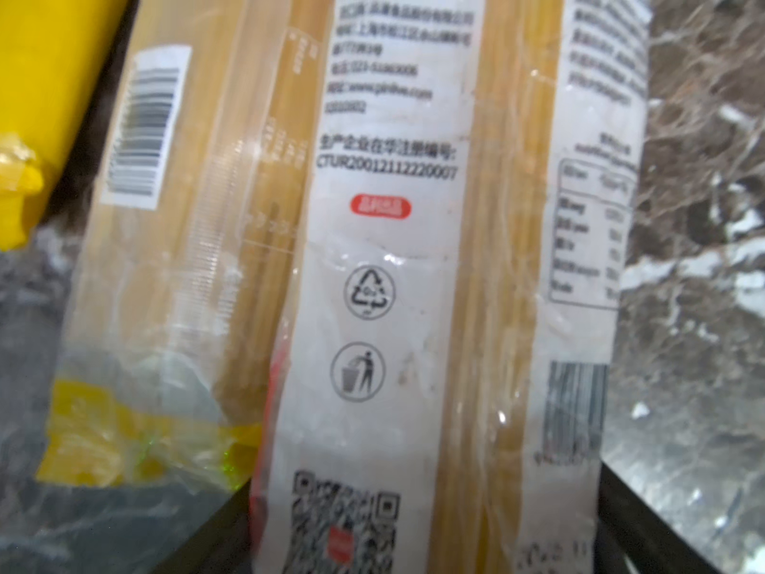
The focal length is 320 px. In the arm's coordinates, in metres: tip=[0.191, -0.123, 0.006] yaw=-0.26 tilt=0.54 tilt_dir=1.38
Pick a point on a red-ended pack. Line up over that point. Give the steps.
Red-ended pack: at (376, 298)
Going straight down, the gripper lands at: (427, 454)
Error right in the image ≈ -0.008 m
Error up in the image ≈ 0.045 m
Image right, in the arm's axes = (cos(yaw), sin(yaw)) = (cos(-0.26), sin(-0.26)) = (0.966, -0.257)
Image up, in the arm's axes = (-sin(yaw), cos(yaw)) = (0.257, 0.966)
Move = error right × image right + error up × image up = -0.008 × (0.966, -0.257) + 0.045 × (0.257, 0.966) = (0.004, 0.046) m
Goal = tip + move = (0.191, -0.123) + (0.004, 0.046) = (0.195, -0.077) m
Distance to move = √(0.004² + 0.046²) = 0.046 m
Lined up before the move (within 0.02 m)? 0.046 ≥ 0.02, so no
